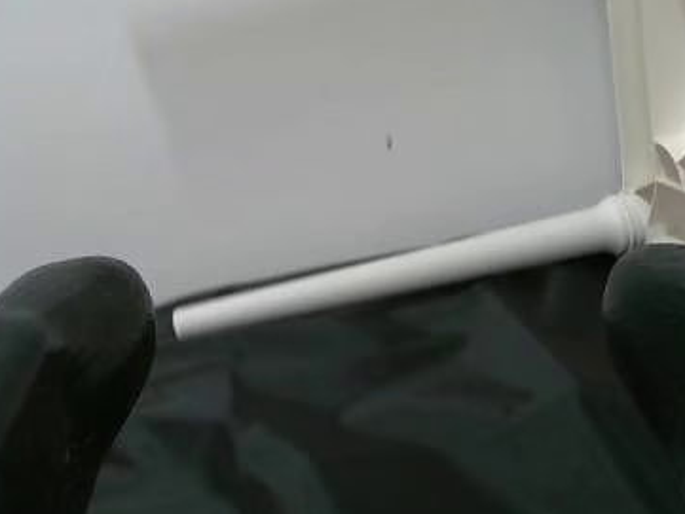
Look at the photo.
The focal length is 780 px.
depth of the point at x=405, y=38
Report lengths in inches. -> Around 22.1 inches
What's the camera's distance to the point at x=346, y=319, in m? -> Around 0.550 meters
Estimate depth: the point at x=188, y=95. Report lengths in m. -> Around 0.566 meters
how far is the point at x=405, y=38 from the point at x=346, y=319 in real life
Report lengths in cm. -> Around 20.8 centimeters
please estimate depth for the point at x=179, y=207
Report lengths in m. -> Around 0.600 meters
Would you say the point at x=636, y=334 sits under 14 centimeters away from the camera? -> Yes
